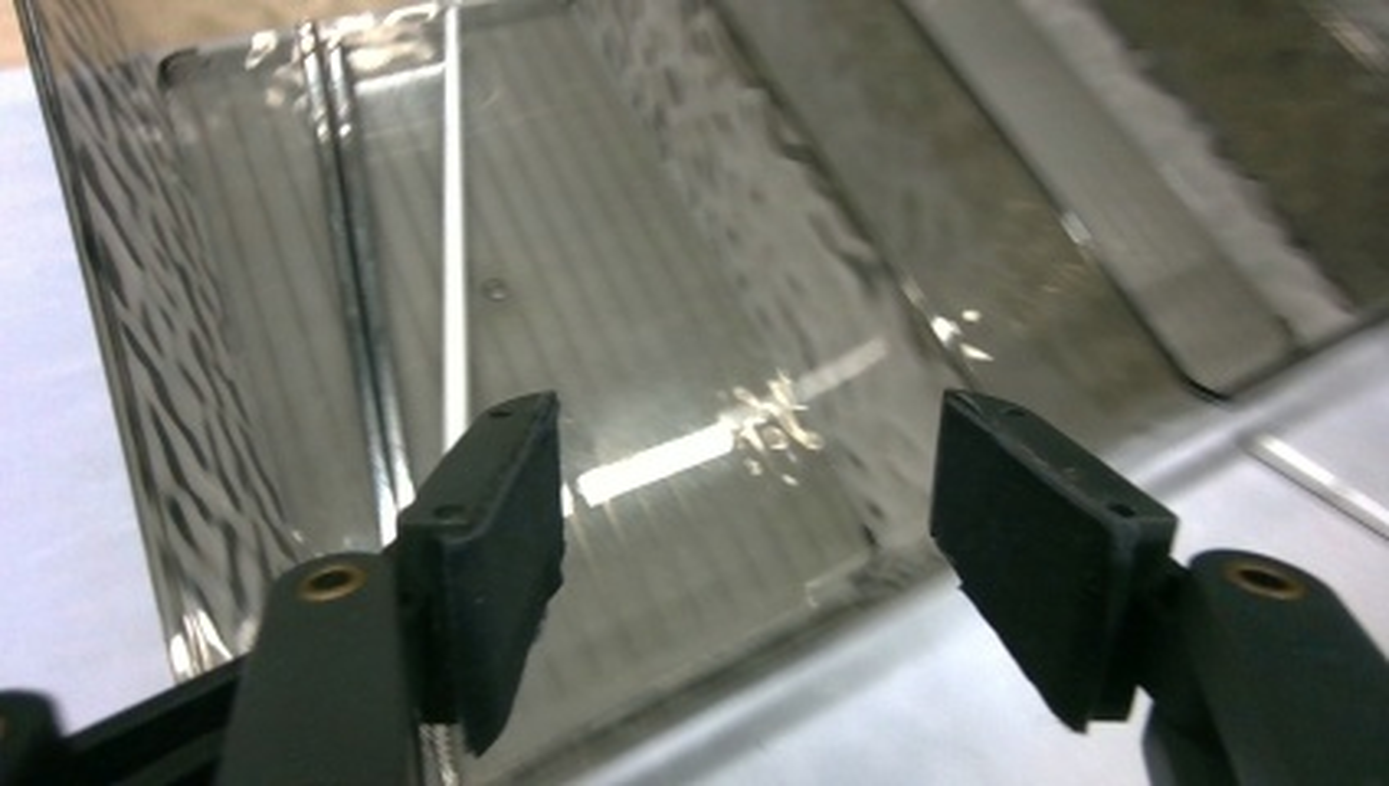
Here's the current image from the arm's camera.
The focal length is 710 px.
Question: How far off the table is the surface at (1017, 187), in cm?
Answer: 7.0 cm.

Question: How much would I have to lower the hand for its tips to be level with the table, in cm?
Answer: 9.8 cm.

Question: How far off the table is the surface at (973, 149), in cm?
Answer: 6.5 cm.

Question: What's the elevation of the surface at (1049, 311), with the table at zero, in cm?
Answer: 5.5 cm.

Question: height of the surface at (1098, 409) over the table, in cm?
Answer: 5.0 cm.

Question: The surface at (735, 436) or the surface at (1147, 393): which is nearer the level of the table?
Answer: The surface at (735, 436).

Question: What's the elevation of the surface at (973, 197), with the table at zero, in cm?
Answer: 5.6 cm.

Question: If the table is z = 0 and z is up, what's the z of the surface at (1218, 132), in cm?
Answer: 2.7 cm.

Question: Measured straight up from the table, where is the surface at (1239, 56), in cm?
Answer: 4.8 cm.

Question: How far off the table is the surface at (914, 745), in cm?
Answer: 0.0 cm.

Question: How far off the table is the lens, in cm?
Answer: 20.2 cm.

